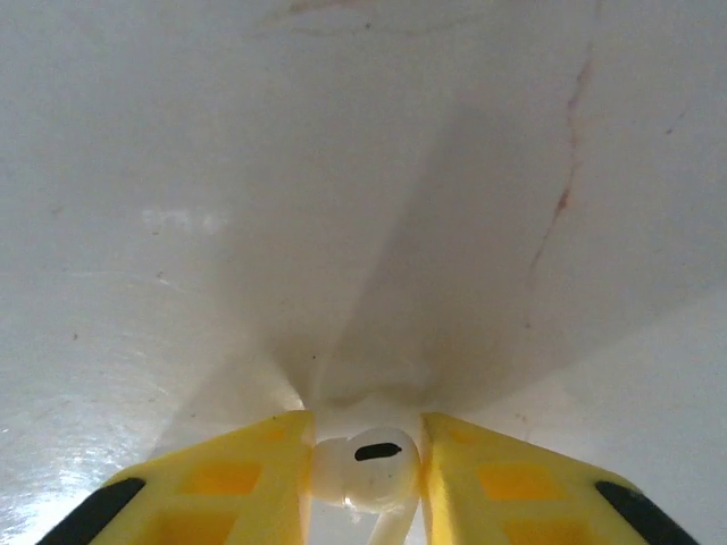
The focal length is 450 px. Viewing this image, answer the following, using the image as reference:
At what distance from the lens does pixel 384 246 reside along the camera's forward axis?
69 mm

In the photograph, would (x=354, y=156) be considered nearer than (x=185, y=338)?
Yes

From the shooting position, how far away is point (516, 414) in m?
0.09

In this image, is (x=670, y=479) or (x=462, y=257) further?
(x=670, y=479)

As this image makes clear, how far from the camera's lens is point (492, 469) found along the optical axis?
0.07m

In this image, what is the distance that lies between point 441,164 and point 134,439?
0.09 metres

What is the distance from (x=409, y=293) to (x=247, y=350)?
3.2cm

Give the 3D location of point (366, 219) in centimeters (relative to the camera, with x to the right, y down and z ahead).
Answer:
(0.1, -0.8, 6.7)

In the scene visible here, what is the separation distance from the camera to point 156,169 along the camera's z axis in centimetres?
6.3

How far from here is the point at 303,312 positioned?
0.253 ft

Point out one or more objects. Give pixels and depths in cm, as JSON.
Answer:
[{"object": "earbud", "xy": [366, 468], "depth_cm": 8.2}]

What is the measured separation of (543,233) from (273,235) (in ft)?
0.13

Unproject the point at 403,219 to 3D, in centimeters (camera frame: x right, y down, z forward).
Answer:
(0.6, -0.8, 6.6)

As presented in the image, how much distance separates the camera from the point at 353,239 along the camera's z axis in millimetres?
68

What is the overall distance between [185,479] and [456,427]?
0.151 ft

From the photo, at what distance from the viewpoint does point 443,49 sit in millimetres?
53

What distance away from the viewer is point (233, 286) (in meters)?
0.07

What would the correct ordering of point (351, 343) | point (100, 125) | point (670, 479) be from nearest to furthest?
point (100, 125), point (351, 343), point (670, 479)
